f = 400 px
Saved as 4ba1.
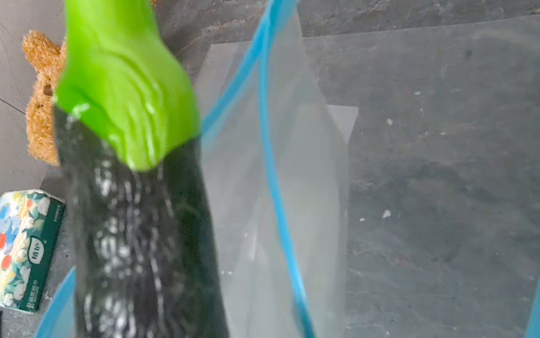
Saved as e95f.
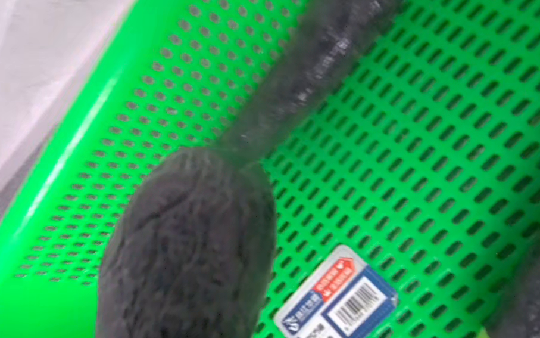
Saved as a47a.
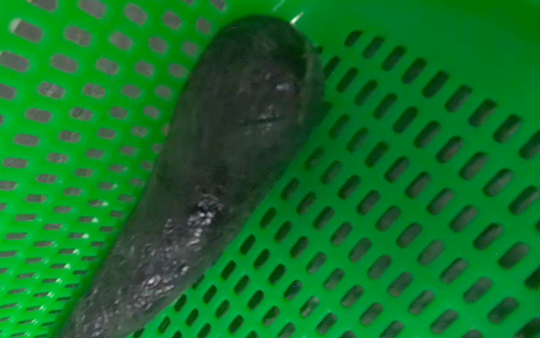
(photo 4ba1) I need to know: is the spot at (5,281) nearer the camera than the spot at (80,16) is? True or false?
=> false
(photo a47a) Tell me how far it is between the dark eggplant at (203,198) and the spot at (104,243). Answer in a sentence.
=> My estimate is 5.0 cm.
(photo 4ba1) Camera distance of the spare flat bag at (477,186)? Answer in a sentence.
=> It's roughly 30.0 cm from the lens.
